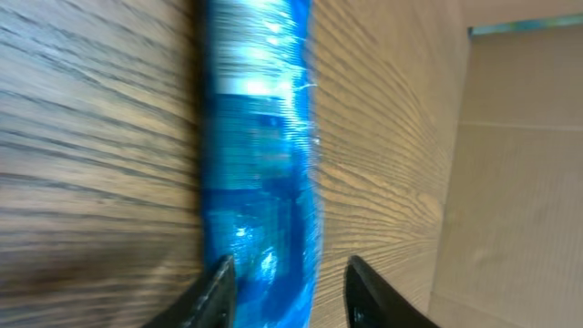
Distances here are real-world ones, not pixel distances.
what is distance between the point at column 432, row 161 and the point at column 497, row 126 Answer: 8.7 inches
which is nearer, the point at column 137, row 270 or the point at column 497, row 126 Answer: the point at column 137, row 270
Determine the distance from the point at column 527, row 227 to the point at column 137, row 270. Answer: 27.5 inches
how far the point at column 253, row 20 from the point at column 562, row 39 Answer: 27.6 inches
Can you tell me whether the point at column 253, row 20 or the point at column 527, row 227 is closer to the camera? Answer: the point at column 253, row 20
